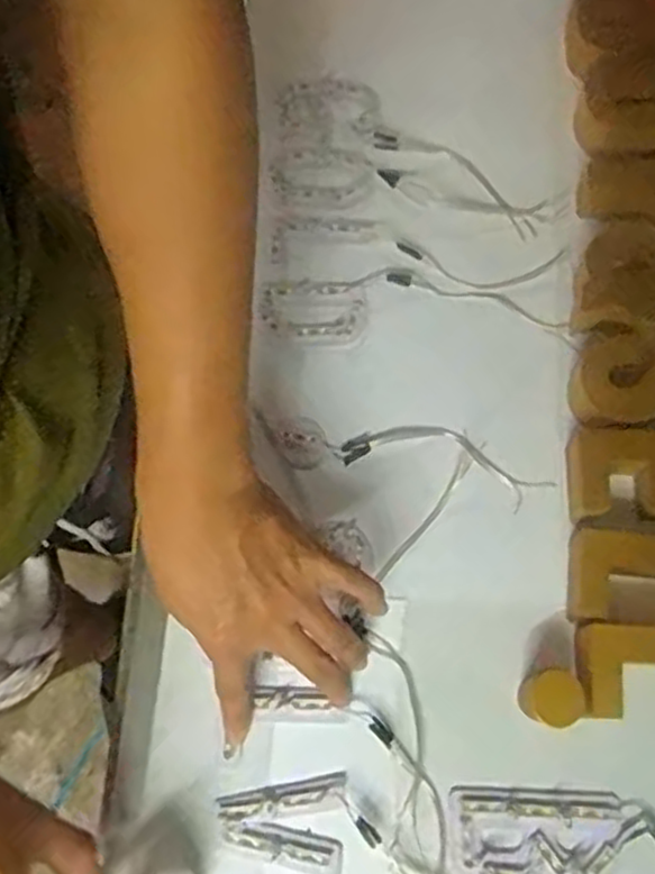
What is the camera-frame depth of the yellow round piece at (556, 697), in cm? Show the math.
Edges: (517, 697), (585, 698)
Real size across the line of sight ≈ 4.3 cm
Size in the image = √((585 − 517)² + (698 − 697)²) = 68 px
Focal length ≈ 790 px
Depth = focal length × real size ÷ size in the image = 790 × 4.3 ÷ 68 = 50.0 cm
